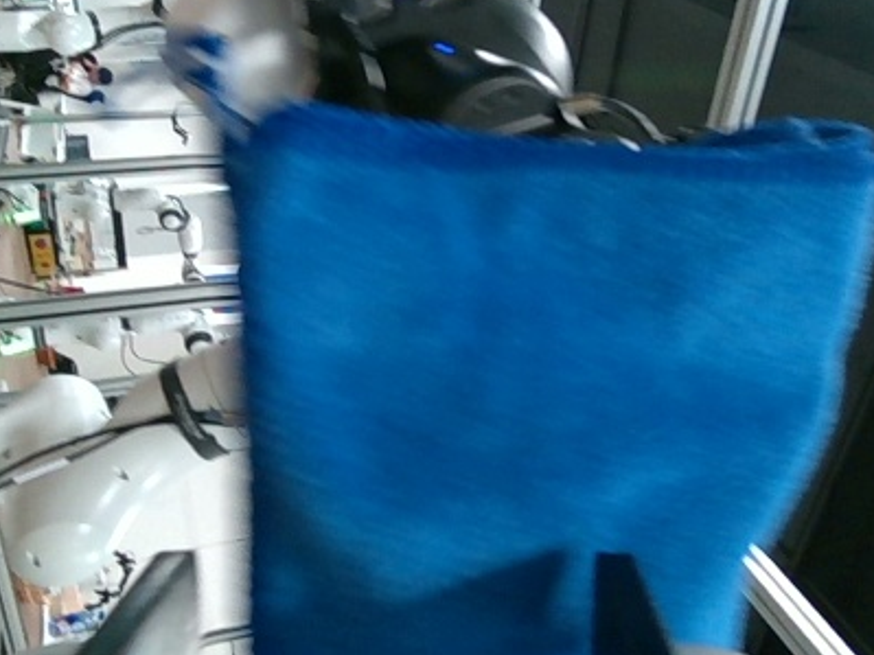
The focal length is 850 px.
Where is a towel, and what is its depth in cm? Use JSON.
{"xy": [533, 358], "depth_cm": 14.0}
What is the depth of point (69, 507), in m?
0.84
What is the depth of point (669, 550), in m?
0.15
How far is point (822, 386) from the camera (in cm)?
15.3
